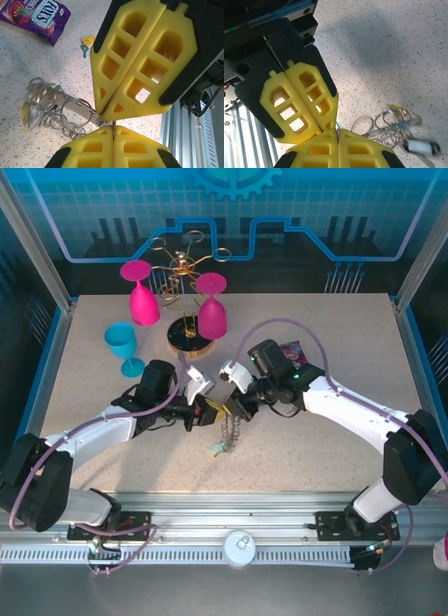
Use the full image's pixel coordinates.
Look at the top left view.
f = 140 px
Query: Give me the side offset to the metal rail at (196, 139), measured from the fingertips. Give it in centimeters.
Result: 20.1 centimeters to the right
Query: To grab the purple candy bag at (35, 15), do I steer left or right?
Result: left
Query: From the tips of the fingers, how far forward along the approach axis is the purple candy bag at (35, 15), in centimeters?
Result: 22.2 centimeters
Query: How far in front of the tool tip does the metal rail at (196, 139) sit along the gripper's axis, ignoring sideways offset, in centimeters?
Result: 16.7 centimeters
